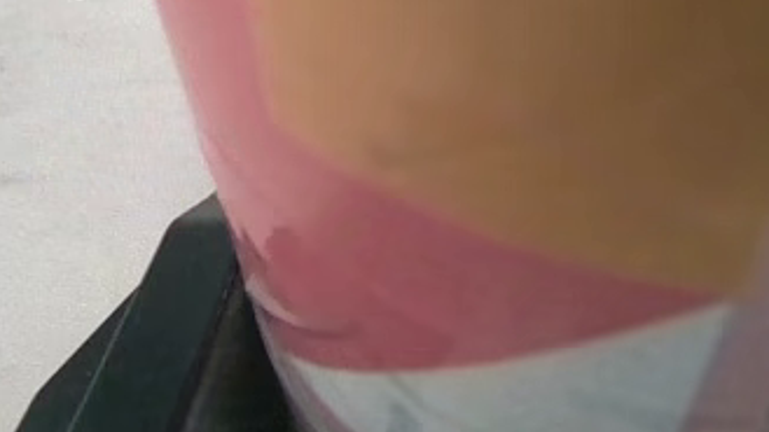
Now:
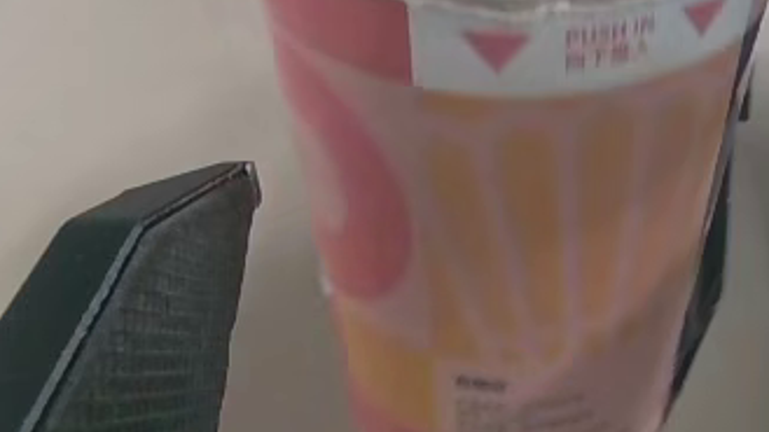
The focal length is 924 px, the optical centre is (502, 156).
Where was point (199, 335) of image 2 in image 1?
on the gripper
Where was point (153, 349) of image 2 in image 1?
on the gripper
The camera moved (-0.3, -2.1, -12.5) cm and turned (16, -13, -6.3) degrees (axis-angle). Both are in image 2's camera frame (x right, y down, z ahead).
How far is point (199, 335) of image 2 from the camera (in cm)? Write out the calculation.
Same point in image 1: it moves with the camera, so can't triangulate
Estimated depth ≈ 8.4 cm
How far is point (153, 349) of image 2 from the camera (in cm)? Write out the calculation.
Same point in image 1: it moves with the camera, so can't triangulate
Estimated depth ≈ 7.3 cm
